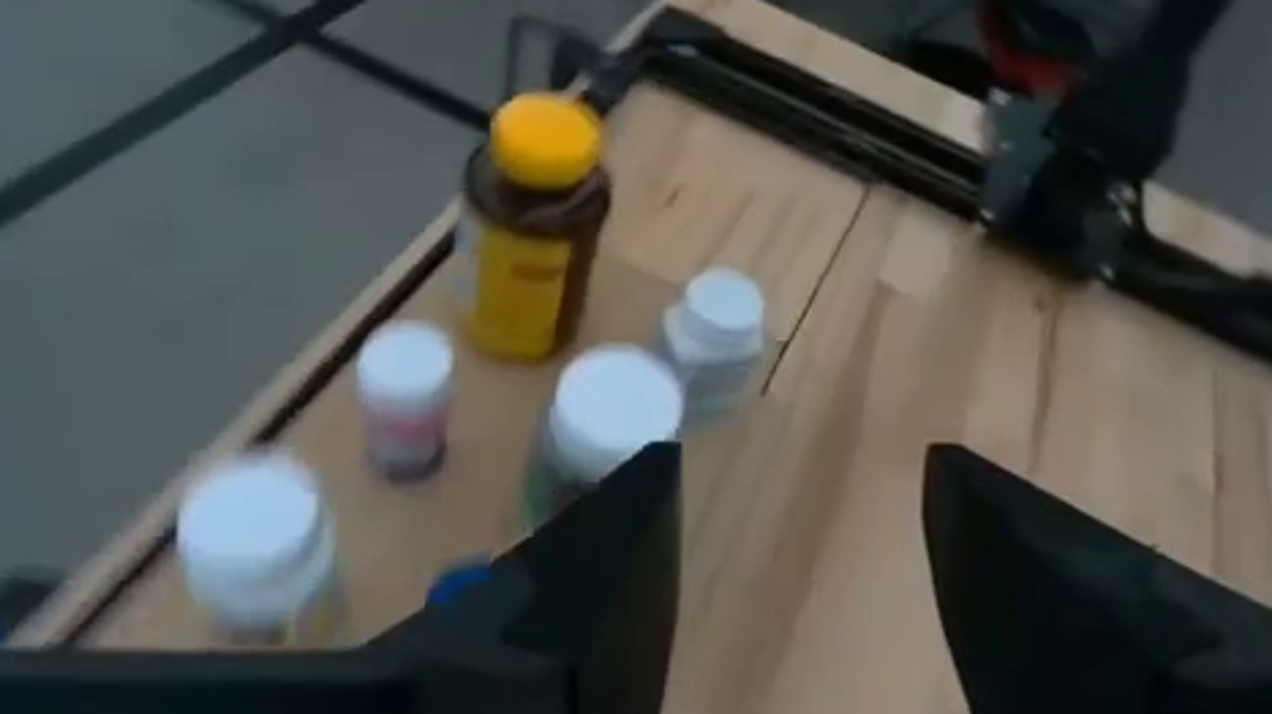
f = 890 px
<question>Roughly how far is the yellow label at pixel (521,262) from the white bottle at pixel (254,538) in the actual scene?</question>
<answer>Approx. 173mm.</answer>
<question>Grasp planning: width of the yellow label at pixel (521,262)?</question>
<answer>Approx. 44mm.</answer>
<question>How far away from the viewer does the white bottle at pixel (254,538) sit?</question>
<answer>Approx. 297mm.</answer>
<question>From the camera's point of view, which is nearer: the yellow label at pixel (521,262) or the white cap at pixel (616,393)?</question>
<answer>The white cap.</answer>
